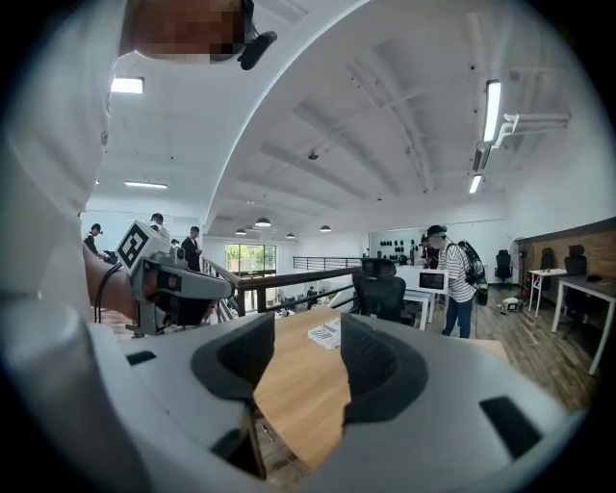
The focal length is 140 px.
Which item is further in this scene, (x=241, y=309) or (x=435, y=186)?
(x=435, y=186)

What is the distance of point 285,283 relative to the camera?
3.703 feet

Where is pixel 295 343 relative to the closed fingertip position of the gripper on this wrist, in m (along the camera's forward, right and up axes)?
(0.522, -0.052, -0.438)

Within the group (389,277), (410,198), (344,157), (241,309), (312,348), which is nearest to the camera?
(312,348)

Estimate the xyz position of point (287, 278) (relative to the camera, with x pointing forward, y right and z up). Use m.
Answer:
(1.147, -0.168, -0.288)

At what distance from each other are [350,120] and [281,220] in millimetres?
5339

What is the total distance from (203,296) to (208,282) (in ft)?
0.06

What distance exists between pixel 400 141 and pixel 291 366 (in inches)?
154.20

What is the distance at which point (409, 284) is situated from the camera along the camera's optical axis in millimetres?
1413

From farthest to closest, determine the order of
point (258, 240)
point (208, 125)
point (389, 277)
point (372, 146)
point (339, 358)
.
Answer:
point (258, 240) → point (372, 146) → point (208, 125) → point (389, 277) → point (339, 358)

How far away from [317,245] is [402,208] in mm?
4075

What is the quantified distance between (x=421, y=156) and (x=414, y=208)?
2801 millimetres

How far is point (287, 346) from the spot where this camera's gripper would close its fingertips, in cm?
66.4

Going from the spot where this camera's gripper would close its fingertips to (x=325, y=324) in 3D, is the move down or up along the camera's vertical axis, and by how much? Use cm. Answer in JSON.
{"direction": "down", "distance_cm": 41.1}

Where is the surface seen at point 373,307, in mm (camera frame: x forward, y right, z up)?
(1183, 594, -583)

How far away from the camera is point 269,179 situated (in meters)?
4.15

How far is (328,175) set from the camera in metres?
4.25

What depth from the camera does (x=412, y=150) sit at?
247.6cm

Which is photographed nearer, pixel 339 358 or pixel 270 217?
pixel 339 358

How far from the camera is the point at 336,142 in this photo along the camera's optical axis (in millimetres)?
2615

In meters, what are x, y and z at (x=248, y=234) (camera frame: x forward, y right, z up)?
(6.467, -2.753, 0.402)

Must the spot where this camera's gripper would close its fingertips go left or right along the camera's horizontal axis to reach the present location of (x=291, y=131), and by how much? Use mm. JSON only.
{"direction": "left", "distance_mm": 334}

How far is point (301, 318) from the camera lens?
0.93 metres

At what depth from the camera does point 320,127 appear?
234.9cm

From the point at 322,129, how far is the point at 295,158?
1.18 m

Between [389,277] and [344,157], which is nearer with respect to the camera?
[389,277]

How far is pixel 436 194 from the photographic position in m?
4.15
